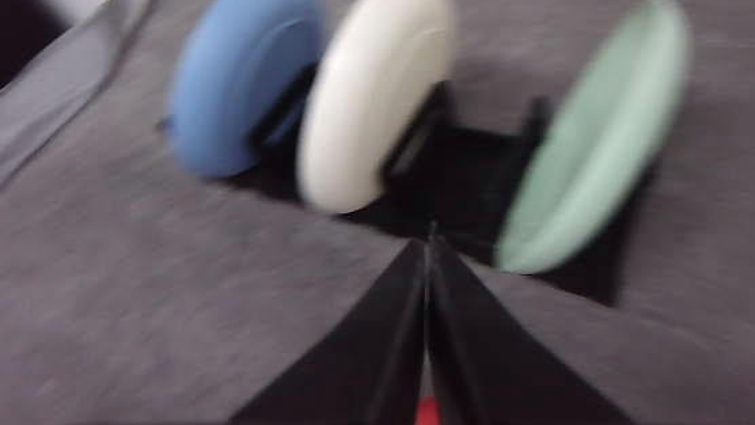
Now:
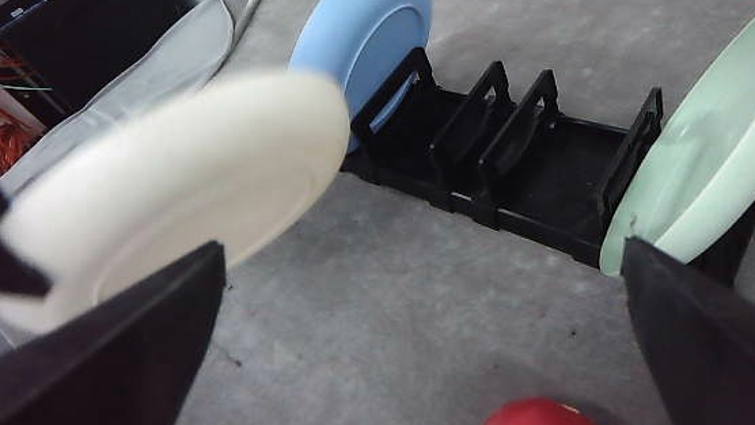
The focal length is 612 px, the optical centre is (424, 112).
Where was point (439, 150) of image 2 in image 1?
hidden
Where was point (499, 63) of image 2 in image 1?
hidden
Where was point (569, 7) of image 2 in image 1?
[459, 25]
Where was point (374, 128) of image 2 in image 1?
[270, 143]
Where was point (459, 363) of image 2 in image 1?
hidden
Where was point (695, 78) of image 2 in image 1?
[574, 88]
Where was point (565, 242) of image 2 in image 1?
[462, 244]
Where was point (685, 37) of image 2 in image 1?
[563, 51]
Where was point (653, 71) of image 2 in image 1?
[538, 82]
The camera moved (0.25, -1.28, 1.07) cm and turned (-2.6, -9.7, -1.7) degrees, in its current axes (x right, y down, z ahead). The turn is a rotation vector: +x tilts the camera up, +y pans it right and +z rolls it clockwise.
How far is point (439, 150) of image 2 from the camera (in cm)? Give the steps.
Same point in image 1: hidden, so can't triangulate
Depth ~ 47.4 cm
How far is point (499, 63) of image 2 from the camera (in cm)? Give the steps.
Same point in image 1: hidden, so can't triangulate
Depth ~ 51.3 cm
